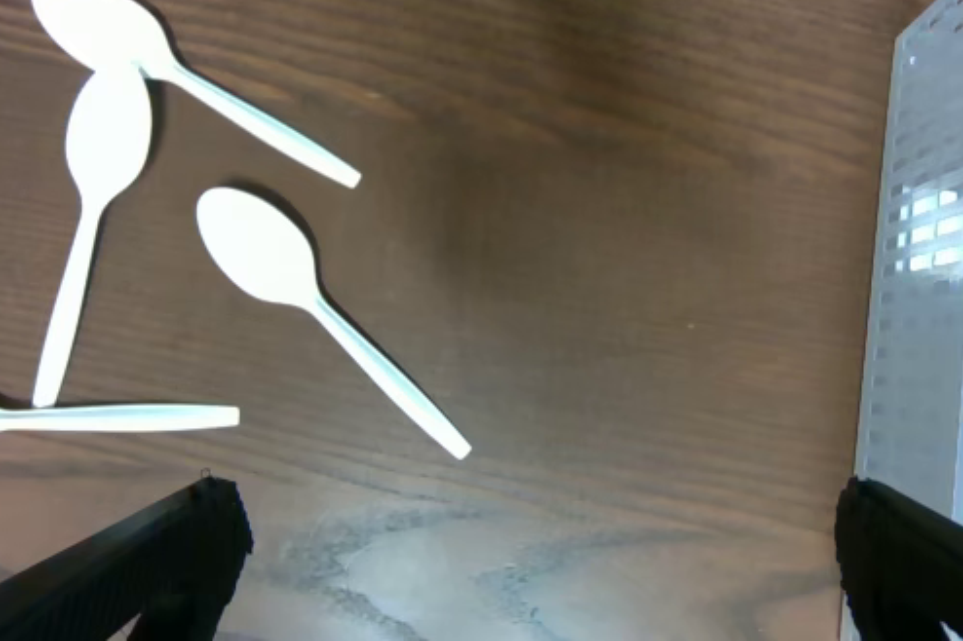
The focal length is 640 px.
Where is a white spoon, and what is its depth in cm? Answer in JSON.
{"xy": [258, 244], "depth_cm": 29.6}
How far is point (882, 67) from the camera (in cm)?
33.6
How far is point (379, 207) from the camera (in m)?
0.31
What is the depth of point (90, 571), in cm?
6.6
